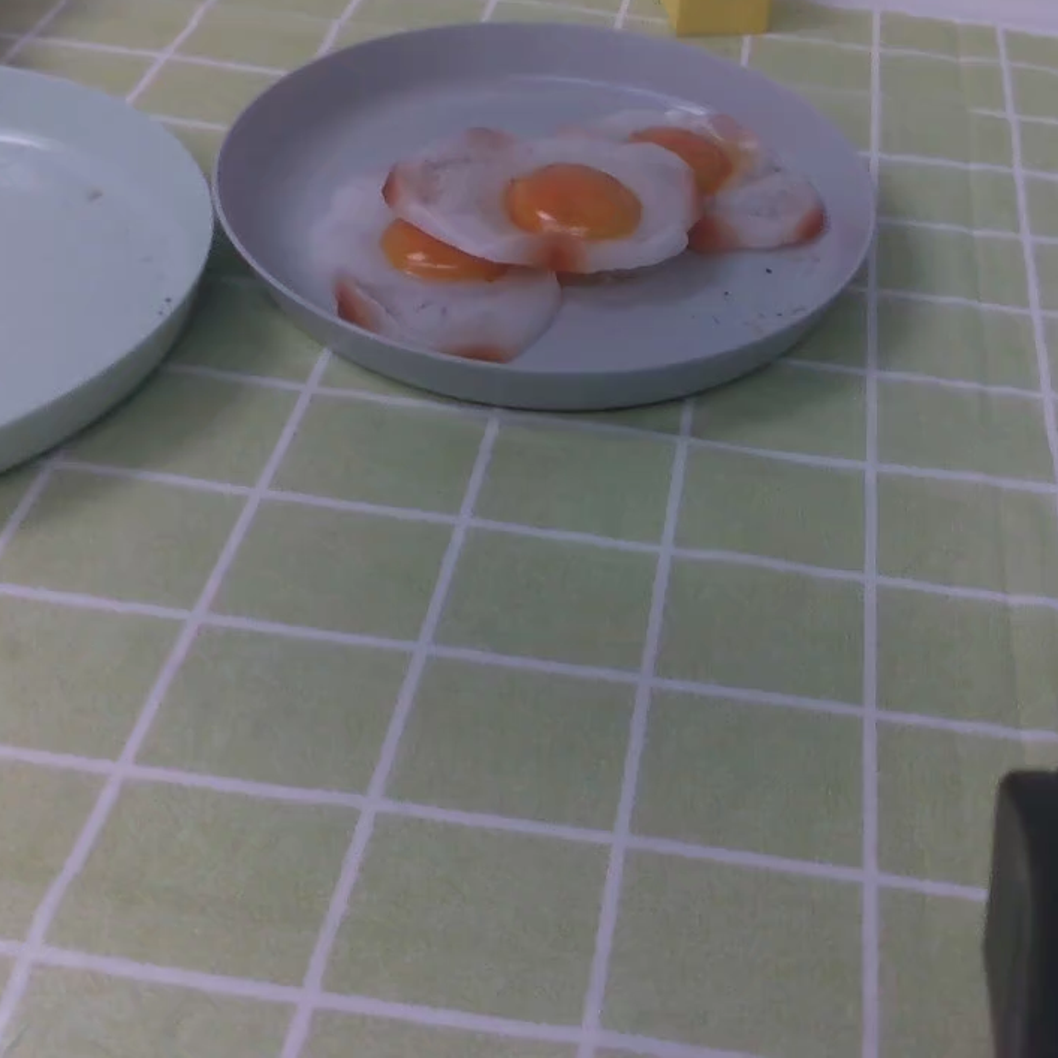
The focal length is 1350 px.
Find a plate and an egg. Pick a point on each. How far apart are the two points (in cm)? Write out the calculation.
Plate: at (651, 337), depth ~ 36.5 cm
Egg: at (439, 300), depth ~ 36.0 cm
Difference across the image ~ 5.7 cm
Depth difference = 36.5 - 36.0 = 0.5 cm
Distance = sqrt(difference across the image**2 + depth difference**2) = sqrt(5.7**2 + 0.5**2) = 5.7 cm
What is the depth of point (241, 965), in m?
0.234
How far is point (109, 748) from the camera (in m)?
0.262
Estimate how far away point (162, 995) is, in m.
0.228
